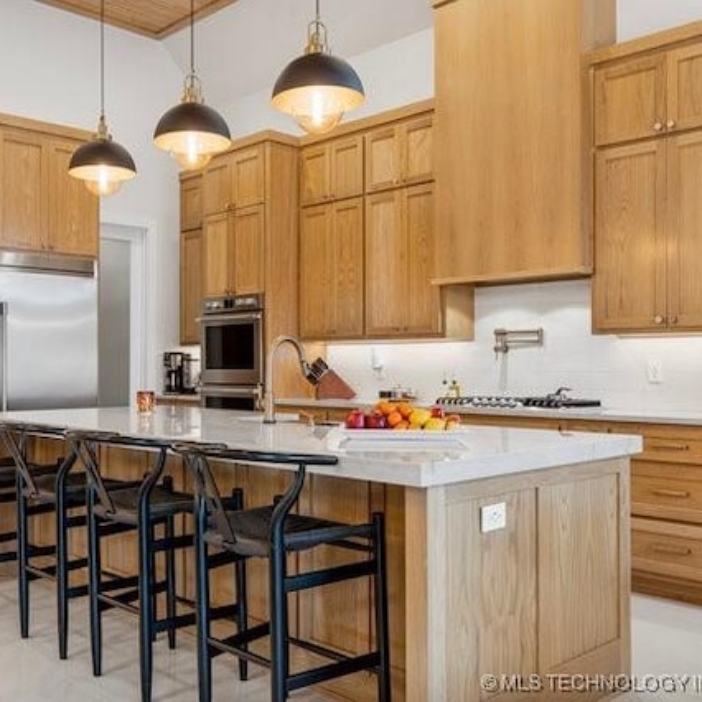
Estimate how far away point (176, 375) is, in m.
7.277
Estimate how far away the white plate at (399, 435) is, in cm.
258.0
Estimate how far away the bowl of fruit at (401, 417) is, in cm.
263.9
